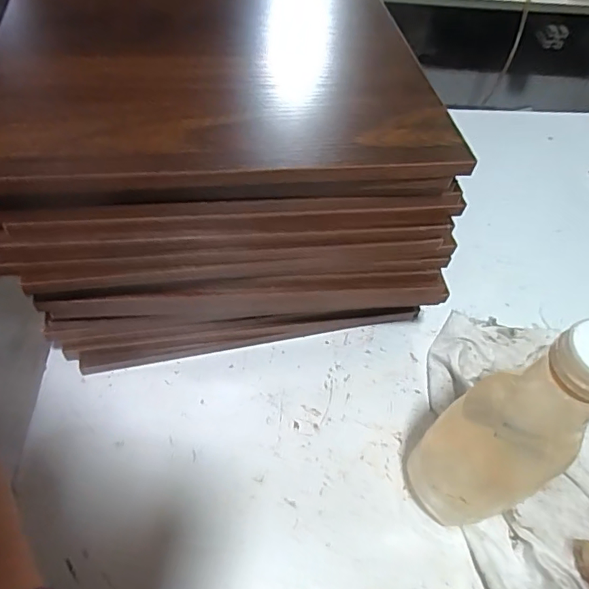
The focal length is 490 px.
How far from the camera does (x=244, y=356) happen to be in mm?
487

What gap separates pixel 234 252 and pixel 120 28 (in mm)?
227

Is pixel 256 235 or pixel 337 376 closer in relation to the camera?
pixel 256 235

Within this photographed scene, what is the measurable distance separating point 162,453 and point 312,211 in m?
0.241

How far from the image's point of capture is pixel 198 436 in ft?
1.419

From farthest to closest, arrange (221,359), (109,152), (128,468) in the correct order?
(221,359) → (128,468) → (109,152)

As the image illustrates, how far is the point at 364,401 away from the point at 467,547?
141mm

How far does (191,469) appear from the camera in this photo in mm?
414

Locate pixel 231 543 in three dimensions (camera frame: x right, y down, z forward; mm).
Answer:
(-50, 193, 383)

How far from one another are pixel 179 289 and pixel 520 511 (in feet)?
1.102

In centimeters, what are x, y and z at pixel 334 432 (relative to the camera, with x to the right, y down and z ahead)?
(3.5, 12.5, 45.3)

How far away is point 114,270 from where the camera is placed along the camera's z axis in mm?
362

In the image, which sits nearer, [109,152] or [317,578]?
[109,152]

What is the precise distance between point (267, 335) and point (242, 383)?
0.176 ft

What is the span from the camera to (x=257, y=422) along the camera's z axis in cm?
45.0

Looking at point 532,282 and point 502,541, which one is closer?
point 502,541

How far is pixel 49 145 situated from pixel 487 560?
1.461 ft

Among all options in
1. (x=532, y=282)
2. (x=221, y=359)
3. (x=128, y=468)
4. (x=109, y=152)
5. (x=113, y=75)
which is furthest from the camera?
(x=532, y=282)

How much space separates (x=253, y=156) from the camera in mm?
328

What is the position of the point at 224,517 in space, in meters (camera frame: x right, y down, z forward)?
(-0.057, 0.179, 0.395)

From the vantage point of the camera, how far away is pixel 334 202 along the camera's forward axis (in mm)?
370

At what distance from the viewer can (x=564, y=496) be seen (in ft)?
1.381

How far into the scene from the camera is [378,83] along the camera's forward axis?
385mm
